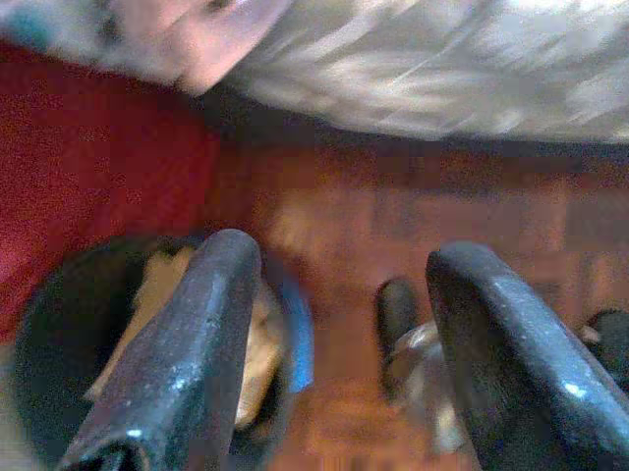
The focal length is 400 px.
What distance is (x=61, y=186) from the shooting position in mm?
439

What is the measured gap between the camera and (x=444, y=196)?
0.684 metres

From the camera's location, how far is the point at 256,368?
53.3 centimetres

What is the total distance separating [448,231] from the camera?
681mm

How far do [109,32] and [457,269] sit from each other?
1.032ft

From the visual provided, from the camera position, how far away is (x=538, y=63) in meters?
0.334

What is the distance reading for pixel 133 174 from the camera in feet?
1.741

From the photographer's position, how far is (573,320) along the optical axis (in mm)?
648

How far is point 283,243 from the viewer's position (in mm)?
724

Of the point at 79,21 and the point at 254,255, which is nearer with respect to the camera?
the point at 254,255

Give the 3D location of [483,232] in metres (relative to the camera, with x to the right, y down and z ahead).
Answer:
(0.288, -0.005, 0.674)

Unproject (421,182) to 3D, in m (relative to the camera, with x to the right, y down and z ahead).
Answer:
(0.186, -0.092, 0.691)

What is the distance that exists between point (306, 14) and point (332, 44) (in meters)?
0.033

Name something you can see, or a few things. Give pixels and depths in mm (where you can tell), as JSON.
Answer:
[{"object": "wooden floor", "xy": [394, 216], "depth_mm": 695}, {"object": "dark round bin", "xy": [59, 343]}]

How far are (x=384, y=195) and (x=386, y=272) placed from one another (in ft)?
0.441

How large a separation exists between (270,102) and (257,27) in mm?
109

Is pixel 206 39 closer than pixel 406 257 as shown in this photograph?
Yes

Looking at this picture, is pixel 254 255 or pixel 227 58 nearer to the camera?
pixel 254 255
